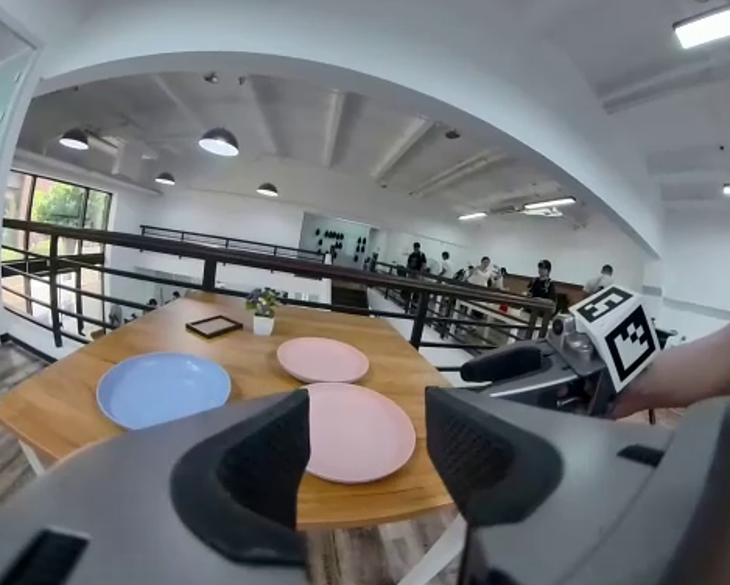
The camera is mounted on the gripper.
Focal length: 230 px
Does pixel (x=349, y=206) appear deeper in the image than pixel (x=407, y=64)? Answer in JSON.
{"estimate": true}
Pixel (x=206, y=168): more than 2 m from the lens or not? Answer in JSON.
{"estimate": true}
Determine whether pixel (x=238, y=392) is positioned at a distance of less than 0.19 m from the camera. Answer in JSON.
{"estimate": false}
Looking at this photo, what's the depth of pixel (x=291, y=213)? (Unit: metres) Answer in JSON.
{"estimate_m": 5.74}
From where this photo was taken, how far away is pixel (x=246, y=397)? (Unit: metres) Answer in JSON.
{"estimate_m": 0.43}
